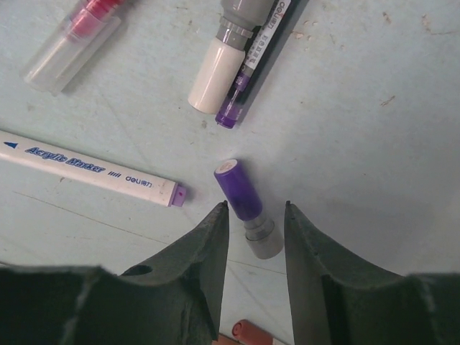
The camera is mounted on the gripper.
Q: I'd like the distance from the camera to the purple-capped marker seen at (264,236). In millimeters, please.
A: Approx. 165 mm
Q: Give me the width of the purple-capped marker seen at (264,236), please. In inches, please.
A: Approx. 0.5 in
